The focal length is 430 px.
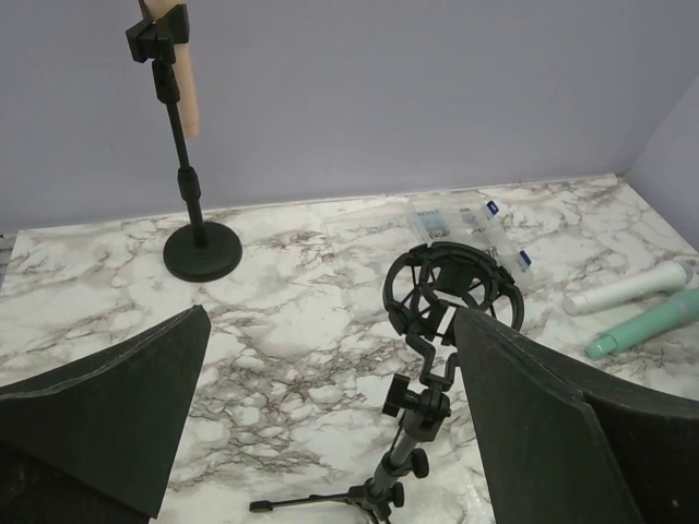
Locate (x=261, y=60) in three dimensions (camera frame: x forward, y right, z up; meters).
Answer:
(0.543, -0.116, 0.264)

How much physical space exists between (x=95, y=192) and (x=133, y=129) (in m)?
0.123

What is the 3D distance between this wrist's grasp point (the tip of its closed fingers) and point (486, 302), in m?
0.165

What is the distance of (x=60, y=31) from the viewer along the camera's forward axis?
1.511 ft

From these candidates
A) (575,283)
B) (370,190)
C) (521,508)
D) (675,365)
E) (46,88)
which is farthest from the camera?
(370,190)

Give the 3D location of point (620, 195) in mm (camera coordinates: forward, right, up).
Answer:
(853, 540, 144)

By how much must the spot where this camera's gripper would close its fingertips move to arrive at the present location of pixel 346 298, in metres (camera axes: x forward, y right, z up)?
(0.457, -0.002, -0.025)

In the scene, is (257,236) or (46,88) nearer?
(46,88)

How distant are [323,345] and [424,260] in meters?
0.292

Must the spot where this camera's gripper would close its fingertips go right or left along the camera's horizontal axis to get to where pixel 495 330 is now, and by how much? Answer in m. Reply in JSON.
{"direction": "right", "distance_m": 0.046}

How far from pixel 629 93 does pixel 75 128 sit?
0.880 metres

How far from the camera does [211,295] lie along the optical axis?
0.581m

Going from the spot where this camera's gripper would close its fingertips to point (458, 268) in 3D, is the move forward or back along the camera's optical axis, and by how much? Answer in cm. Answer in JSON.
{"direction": "forward", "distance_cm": 15.1}

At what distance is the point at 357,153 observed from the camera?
692 millimetres

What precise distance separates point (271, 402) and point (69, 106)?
438 mm

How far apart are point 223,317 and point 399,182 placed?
1.273 feet

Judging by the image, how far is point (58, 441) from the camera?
0.073 metres

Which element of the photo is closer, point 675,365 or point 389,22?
point 389,22

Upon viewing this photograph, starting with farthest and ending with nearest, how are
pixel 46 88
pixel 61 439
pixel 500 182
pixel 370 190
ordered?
pixel 500 182 → pixel 370 190 → pixel 46 88 → pixel 61 439

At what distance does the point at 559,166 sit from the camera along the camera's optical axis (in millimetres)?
845

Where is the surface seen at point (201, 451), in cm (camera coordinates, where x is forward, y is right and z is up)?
(45.2, -16.1, -19.6)

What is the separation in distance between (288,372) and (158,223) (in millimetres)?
325

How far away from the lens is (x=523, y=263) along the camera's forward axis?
0.645 m

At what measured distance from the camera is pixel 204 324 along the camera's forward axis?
14.9cm

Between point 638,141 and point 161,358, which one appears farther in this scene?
point 638,141

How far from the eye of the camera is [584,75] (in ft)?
2.272

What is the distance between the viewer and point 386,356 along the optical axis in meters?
0.553
